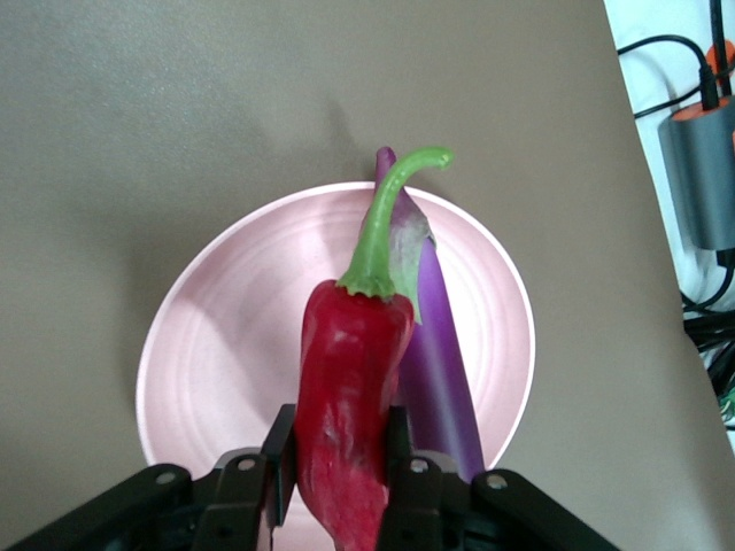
<question>Estimate the camera's range to the point at (681, 409). Report lengths in cm.</question>
<answer>34.1 centimetres</answer>
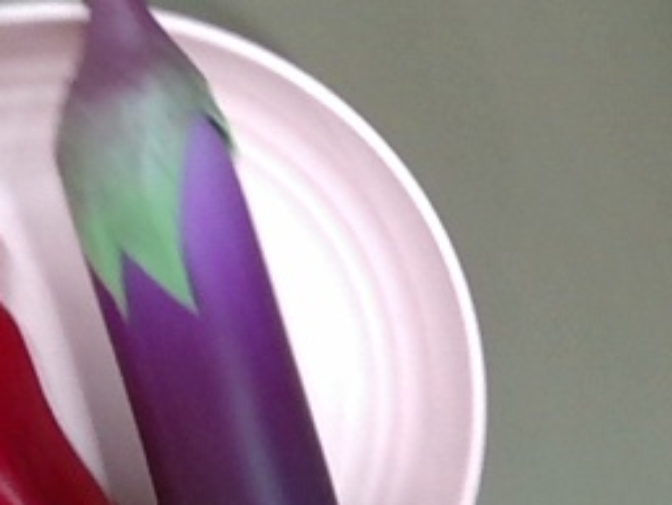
<question>Estimate the camera's range to the point at (626, 77). Report lengths in cm.</question>
<answer>29.3 centimetres</answer>
